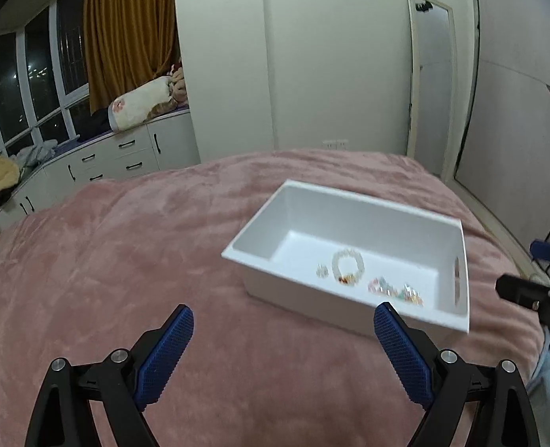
**Question:** Is it the case that the spot at pixel [135, 291] is closer to the camera than the spot at pixel [264, 415]?
**Answer:** No.

**Question:** Along the viewing direction, how far away is the spot at pixel [129, 210]?
**Answer:** 0.519 meters.

**Question:** Is distance camera to the spot at pixel [474, 249] smaller than 0.6 meters?
**Answer:** Yes.

**Question:** At what distance from the camera does the spot at pixel [120, 138] appear?
**Answer:** 1.292 meters.

**Question:** please estimate depth for the spot at pixel [282, 112]
**Answer:** 1.154 meters.

**Question:** distance camera the spot at pixel [461, 127]
**Answer:** 1.233 meters.

**Question:** what is distance between the spot at pixel [264, 415] and the spot at pixel [282, 112]
**Answer:** 1.228 meters.

